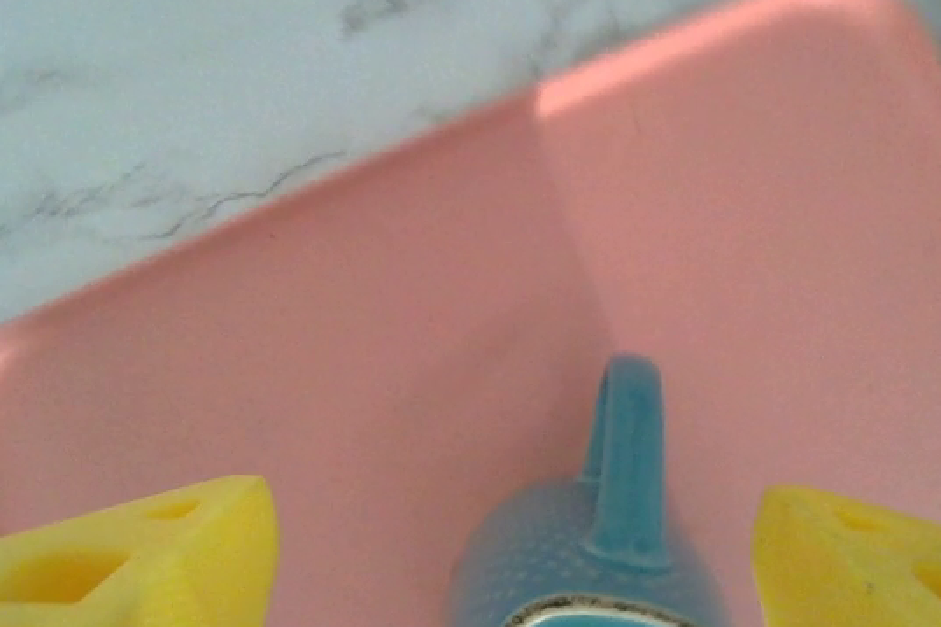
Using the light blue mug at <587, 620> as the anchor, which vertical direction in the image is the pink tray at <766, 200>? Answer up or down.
up
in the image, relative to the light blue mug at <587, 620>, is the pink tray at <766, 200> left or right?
right
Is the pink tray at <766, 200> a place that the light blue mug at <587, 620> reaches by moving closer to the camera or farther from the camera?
farther
